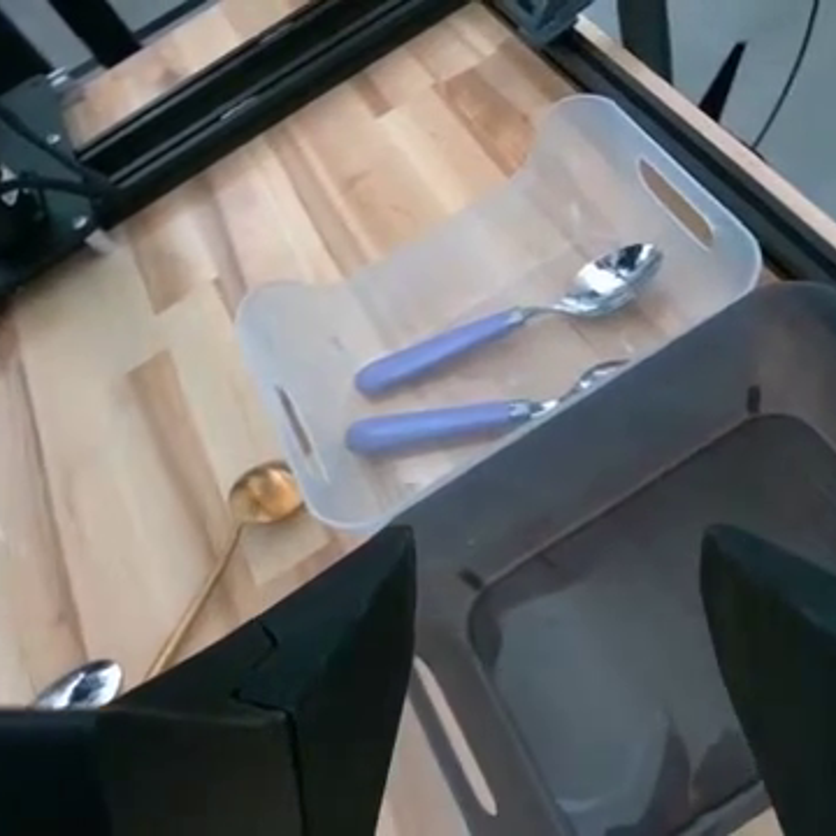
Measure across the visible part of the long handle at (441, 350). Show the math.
True size ≈ 9.6 cm
Edges: (356, 386), (527, 315)
Size in pixels = √((527 - 356)² + (386 - 315)²) = 185 px
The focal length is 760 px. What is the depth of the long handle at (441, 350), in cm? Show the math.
Depth = focal length · true size / size in pixels = 760 · 9.6 / 185 = 39.4 cm
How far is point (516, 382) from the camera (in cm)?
37.7
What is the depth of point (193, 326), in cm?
45.6
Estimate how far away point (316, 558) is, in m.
0.36
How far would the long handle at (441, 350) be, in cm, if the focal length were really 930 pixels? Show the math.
Depth = focal length · true size / size in pixels = 930 · 9.6 / 185 = 48.3 cm
